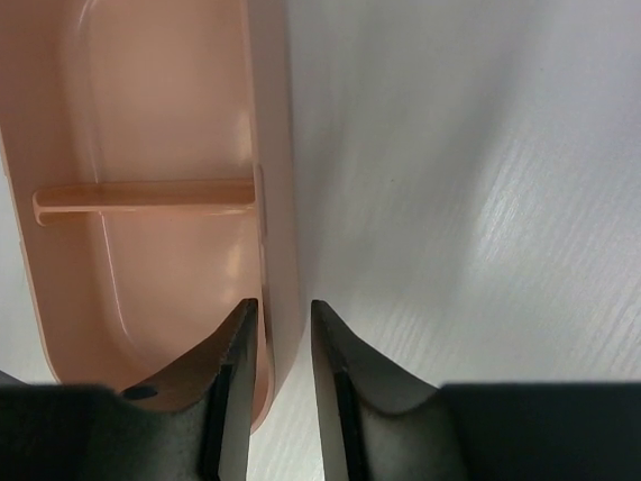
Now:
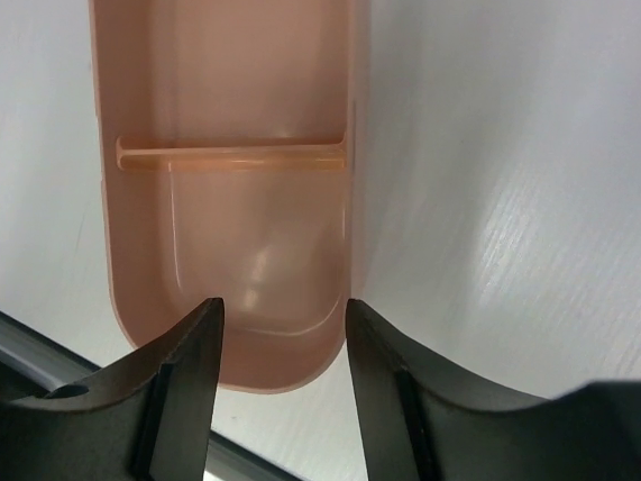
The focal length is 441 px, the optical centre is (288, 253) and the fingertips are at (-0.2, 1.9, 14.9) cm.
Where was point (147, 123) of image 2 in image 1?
[71, 169]
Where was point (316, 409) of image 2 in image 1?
[282, 442]
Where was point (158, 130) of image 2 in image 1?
[84, 176]
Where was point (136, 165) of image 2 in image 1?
[60, 217]
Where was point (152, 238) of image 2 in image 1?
[89, 289]
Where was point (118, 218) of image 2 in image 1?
[44, 277]
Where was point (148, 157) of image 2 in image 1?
[70, 211]
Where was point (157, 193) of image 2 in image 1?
[90, 240]
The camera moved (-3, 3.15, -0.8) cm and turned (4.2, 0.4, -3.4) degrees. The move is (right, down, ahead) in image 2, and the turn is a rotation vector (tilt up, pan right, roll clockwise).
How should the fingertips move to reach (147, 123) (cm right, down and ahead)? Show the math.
In image 1: (71, 169)
Lens distortion: small
Without the rotation = (71, 169) rotated by (-4.2, -0.4, 3.4) degrees = (74, 189)
Parallax in x = 74 − 147 = -73 px
Pixels from centre = 74 − 288 = -214 px
Depth = (focal length × move right − pixels from centre × move ahead) / parallax = (441 × (-3) − (-214) × (-0.8)) / (-73) = (-1323 − 171.2) / (-73) = -1494.2 / (-73) = 20.5 cm
Right of the camera = (x − centre x) × depth / focal length = (147 − 288) × 20.5 / 441 = -6.6 cm
Down from the camera = (y − centre y) × depth / focal length = (123 − 253) × 20.5 / 441 = -6.0 cm
Offset = (right, down, depth) − fingertips = (-6.6, -6.0, 20.5) − (-0.2, 1.9, 14.9) = (-6.4, -7.9, 5.6) cm
Between the fingers? no
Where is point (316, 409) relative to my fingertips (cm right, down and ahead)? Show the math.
In image 1: (282, 442)
Lens distortion: small
Without the rotation = (282, 442) rotated by (-4.2, -0.4, 3.4) degrees = (266, 481)
Parallax in y = 481 − 409 = 72 px
Pixels from centre = 481 − 253 = 228 px
Depth = (focal length × move down − pixels from centre × move ahead) / parallax = (441 × 3.15 − 228 × (-0.8)) / 72 = (1389.15 − (-182.4)) / 72 = 1571.55 / 72 = 21.8 cm
Right of the camera = (x − centre x) × depth / focal length = (316 − 288) × 21.8 / 441 = 1.4 cm
Down from the camera = (y − centre y) × depth / focal length = (409 − 253) × 21.8 / 441 = 7.7 cm
Offset = (right, down, depth) − fingertips = (1.4, 7.7, 21.8) − (-0.2, 1.9, 14.9) = (1.6, 5.8, 6.9) cm
Between the fingers? no
